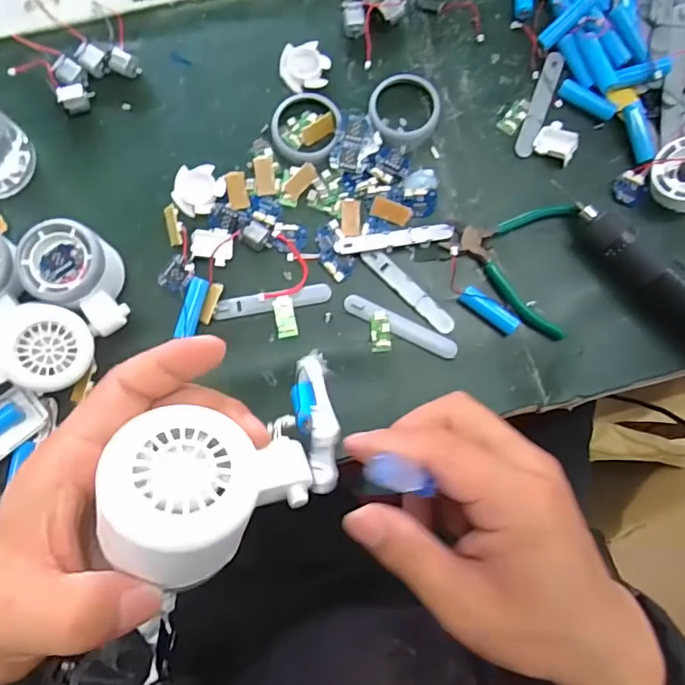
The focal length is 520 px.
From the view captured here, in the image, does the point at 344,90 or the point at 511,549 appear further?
the point at 344,90

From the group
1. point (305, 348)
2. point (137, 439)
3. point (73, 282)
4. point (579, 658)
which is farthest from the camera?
point (305, 348)

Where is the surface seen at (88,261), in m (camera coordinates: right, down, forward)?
(-0.179, -0.057, 0.365)

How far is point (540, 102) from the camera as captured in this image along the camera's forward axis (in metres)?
0.437

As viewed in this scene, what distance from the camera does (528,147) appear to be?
0.432 m

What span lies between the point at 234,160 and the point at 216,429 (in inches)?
11.53

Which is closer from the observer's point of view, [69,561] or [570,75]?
[69,561]

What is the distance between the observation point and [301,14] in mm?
440

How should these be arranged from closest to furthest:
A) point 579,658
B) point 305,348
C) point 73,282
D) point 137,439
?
point 137,439
point 579,658
point 73,282
point 305,348

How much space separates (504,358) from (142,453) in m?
0.301

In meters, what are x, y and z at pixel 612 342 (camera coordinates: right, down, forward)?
(0.216, 0.000, 0.415)

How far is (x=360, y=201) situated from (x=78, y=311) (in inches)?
9.07

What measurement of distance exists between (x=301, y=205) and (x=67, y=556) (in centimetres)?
30.4

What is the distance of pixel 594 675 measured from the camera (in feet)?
0.721

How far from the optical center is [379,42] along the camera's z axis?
0.439 m

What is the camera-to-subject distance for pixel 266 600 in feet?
1.481

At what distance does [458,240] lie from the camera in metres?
0.418

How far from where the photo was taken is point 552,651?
21.8 cm

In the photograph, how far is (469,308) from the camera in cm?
41.4

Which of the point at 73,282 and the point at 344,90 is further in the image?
the point at 344,90

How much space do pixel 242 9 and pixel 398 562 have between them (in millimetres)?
448

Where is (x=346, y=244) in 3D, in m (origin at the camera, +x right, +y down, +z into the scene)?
(0.003, -0.078, 0.413)

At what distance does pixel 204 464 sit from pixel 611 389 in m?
0.343
